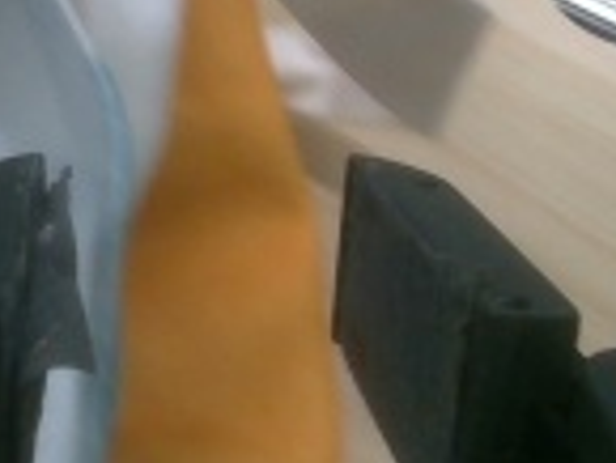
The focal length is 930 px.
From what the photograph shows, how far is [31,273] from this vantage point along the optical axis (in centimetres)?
8.1

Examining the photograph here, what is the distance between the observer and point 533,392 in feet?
0.257

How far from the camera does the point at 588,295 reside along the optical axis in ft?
0.741

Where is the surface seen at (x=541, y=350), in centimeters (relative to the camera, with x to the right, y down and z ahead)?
(1.7, 0.9, 7.7)

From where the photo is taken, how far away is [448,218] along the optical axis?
9.1cm

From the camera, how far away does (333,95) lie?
0.240 m

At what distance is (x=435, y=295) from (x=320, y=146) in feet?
0.514

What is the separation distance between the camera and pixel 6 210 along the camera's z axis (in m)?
0.085

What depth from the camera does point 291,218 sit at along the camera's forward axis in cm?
19.3

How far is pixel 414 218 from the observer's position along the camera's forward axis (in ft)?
0.296

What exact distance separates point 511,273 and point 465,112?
0.559 ft

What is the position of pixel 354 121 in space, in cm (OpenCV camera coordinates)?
(1.1, -2.8, 24.0)

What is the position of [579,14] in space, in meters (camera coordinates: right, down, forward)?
(0.073, -0.061, 0.273)

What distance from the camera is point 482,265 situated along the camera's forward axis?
8.3 centimetres

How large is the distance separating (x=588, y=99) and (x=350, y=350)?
6.82 inches
